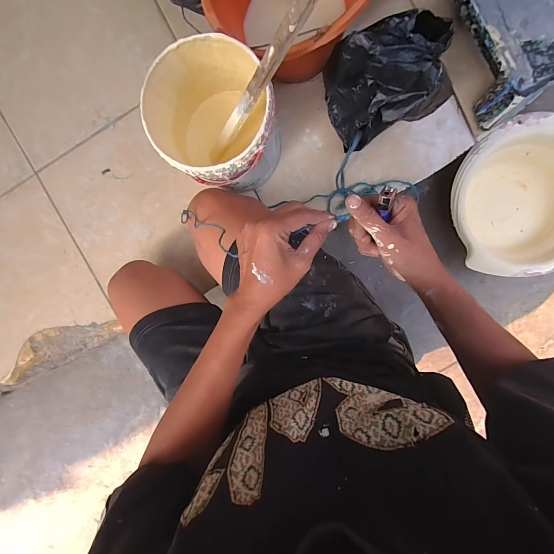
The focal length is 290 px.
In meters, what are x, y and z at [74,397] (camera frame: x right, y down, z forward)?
(-0.573, 0.340, 0.819)

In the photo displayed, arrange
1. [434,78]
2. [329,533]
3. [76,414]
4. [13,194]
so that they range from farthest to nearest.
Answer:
[76,414] → [13,194] → [434,78] → [329,533]

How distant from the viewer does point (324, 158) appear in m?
0.561

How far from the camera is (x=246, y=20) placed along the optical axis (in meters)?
0.508

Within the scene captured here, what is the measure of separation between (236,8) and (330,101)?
22.2 cm

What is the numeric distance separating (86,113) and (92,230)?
0.241 meters

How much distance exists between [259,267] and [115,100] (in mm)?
576

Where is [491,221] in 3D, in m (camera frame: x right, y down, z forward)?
(0.493, -0.129, 0.667)

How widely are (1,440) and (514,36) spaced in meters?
1.548

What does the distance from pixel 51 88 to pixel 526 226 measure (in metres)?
1.066

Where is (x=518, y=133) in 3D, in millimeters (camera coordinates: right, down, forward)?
(458, -272, 551)

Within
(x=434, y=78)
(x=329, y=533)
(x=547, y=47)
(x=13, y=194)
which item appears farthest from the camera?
(x=13, y=194)

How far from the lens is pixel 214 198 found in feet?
1.609

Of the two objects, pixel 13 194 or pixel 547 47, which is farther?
pixel 13 194

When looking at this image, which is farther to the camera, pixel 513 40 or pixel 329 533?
pixel 513 40

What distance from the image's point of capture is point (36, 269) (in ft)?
2.188

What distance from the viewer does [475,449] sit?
0.634 feet

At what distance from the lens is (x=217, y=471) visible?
234mm

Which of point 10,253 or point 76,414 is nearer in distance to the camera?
point 10,253

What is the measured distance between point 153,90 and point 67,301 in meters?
0.511

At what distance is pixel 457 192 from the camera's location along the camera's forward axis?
0.573 meters

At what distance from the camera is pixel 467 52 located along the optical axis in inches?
20.13

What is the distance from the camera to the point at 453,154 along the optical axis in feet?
1.749
